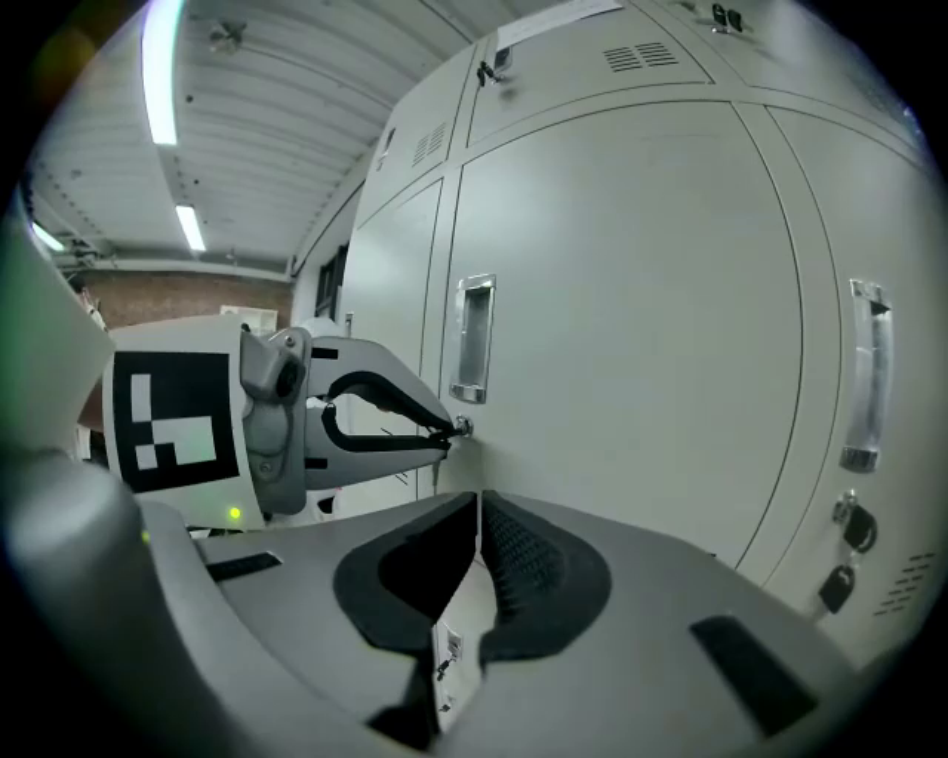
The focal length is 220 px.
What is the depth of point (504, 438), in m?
0.172
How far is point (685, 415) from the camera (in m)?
0.098
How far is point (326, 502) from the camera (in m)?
1.189
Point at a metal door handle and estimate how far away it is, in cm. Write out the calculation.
Position in the image: (476, 290)
Opposite edges: (466, 401), (477, 275)
Span in the image = sqrt((477 - 466)^2 + (401 - 275)^2) = 126 px
Physical span: about 11.0 cm
Distance = focal length * physical span / span in the image = 220 * 11.0 / 126 = 19.2 cm
